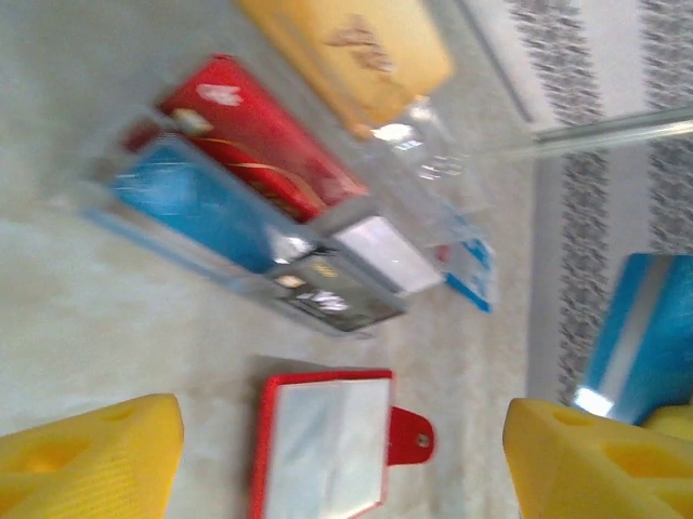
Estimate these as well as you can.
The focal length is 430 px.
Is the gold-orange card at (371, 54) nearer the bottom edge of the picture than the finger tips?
No.
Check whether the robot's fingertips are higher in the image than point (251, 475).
Yes.
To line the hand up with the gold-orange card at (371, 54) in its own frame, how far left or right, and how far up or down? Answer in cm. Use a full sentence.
In gripper coordinates, pointing the fingers straight at the gold-orange card at (371, 54) calls for a shift of 1.2 cm right and 7.3 cm up.
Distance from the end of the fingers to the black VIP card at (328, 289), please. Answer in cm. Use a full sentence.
Right now, the black VIP card at (328, 289) is 14.4 cm from the gripper tips.
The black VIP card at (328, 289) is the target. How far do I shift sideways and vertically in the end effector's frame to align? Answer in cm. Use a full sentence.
The alignment correction needed for the black VIP card at (328, 289) in the gripper frame is 0.8 cm left and 4.5 cm down.
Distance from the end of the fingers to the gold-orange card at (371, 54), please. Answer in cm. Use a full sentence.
Right now, the gold-orange card at (371, 54) is 14.4 cm from the gripper tips.
